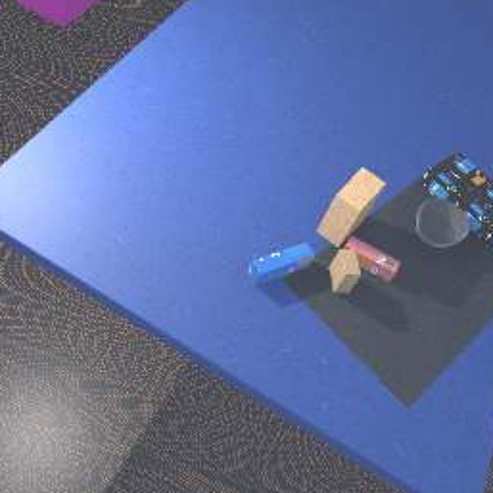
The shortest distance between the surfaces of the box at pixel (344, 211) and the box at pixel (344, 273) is 36 mm.
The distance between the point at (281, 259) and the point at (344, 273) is 91 mm.
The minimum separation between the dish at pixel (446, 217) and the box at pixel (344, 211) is 80 mm.
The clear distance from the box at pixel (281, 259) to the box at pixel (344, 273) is 31 mm.
